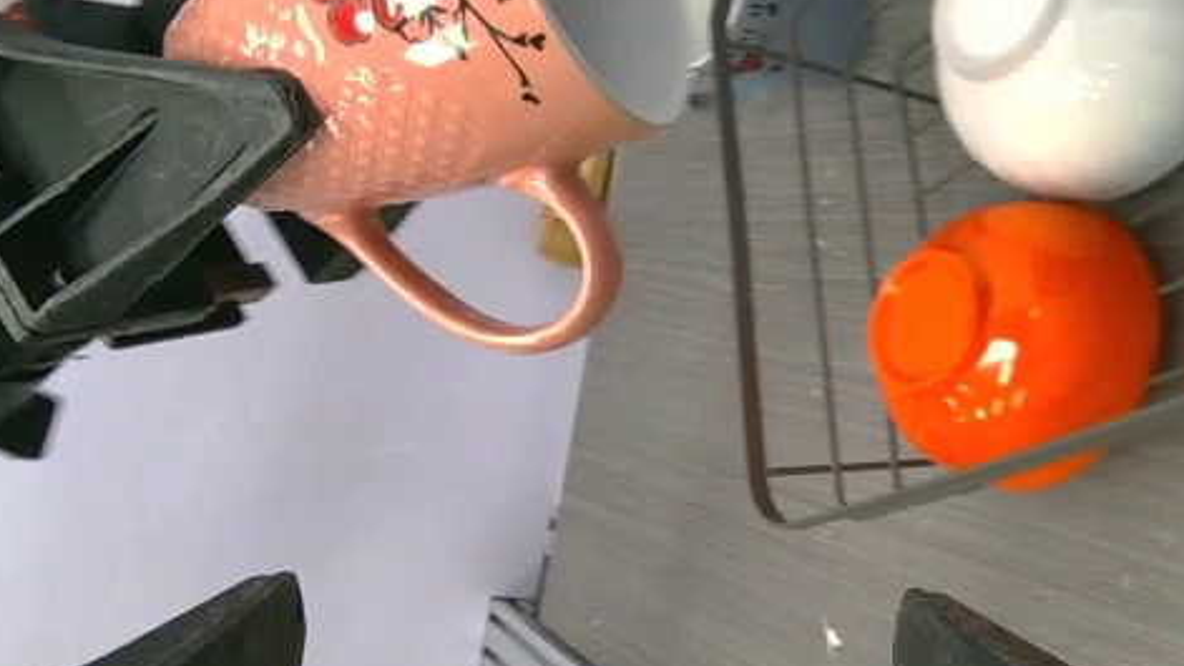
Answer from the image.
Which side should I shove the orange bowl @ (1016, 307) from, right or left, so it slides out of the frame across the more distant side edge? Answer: right
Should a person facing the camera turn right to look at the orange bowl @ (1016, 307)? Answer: no
